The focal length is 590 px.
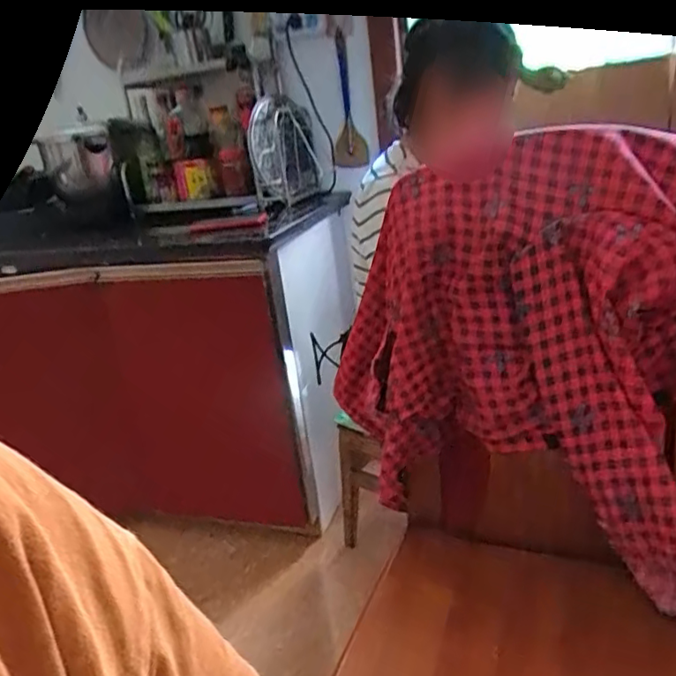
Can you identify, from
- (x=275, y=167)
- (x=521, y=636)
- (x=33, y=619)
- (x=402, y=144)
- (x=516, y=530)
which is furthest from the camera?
(x=275, y=167)

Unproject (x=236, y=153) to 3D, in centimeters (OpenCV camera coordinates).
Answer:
(-26.8, -48.5, 155.0)

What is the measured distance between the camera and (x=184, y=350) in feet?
5.579

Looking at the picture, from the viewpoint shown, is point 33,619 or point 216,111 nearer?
point 33,619

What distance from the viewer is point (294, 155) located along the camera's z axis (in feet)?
5.296

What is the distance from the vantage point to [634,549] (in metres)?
0.689

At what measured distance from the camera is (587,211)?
70.0cm

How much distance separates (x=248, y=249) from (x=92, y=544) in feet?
3.413

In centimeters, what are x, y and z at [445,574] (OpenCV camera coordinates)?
(15.0, 33.2, 82.7)

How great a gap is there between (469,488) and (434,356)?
0.700 ft

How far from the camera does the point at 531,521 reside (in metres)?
0.801

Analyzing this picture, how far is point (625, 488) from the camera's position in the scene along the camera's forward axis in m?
0.683

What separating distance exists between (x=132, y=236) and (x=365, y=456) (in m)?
0.895

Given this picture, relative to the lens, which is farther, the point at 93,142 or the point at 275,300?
the point at 93,142

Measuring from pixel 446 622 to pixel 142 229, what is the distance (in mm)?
1331

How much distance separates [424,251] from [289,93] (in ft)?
3.349

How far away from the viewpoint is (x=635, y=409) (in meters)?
0.646

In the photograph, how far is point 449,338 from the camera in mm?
797

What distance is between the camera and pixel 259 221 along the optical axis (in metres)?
1.334

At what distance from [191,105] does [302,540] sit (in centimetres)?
118.9

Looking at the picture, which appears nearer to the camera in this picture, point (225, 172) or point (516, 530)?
point (516, 530)

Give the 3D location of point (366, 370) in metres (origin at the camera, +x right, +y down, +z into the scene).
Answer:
(0.047, 0.053, 0.963)

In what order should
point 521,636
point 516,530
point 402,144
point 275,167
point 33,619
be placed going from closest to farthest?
point 33,619, point 521,636, point 516,530, point 402,144, point 275,167
